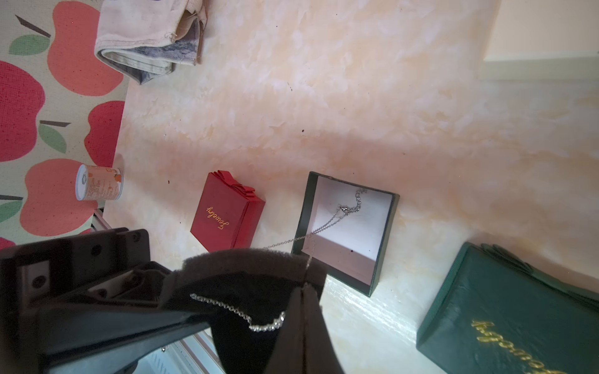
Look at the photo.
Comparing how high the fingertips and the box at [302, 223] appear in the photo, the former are lower.
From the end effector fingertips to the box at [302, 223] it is 4.6 in.
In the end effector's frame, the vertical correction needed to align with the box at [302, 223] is 1.7 in down.
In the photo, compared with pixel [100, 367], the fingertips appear higher.
